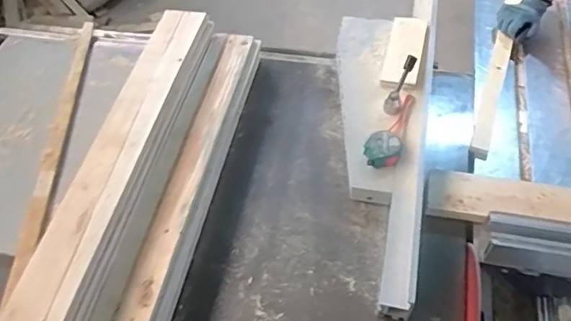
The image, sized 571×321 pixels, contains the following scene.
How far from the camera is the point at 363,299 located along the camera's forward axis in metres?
0.816

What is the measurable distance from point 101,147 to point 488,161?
0.695 metres

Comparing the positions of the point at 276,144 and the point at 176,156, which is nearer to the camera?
the point at 176,156

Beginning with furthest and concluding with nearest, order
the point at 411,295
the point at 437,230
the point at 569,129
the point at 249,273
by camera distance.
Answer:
the point at 569,129, the point at 437,230, the point at 249,273, the point at 411,295

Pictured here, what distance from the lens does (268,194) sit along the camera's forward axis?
36.52 inches

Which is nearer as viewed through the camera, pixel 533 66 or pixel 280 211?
pixel 280 211

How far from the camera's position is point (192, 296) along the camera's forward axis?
2.646 feet

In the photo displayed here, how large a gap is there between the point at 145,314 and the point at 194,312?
0.363 ft

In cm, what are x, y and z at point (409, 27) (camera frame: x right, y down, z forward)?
(26.1, -27.9, 108.5)

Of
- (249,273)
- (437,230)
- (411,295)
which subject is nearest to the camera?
(411,295)

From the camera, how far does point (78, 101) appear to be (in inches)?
38.13

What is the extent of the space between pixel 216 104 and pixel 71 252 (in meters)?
0.372

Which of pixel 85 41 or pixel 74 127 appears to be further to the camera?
pixel 85 41

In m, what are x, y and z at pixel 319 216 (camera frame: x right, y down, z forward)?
(0.059, 0.098, 0.910)

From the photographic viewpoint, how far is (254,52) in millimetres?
1021

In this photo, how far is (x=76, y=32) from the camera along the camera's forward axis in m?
1.057

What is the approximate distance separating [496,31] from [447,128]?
310mm

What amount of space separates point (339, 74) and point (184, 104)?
0.339m

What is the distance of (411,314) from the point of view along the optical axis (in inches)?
31.51

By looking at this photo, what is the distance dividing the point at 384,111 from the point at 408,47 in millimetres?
172

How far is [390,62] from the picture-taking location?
41.01 inches

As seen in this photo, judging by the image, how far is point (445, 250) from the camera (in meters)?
0.890

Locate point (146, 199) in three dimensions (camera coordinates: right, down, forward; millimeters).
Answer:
(-214, 61, 798)
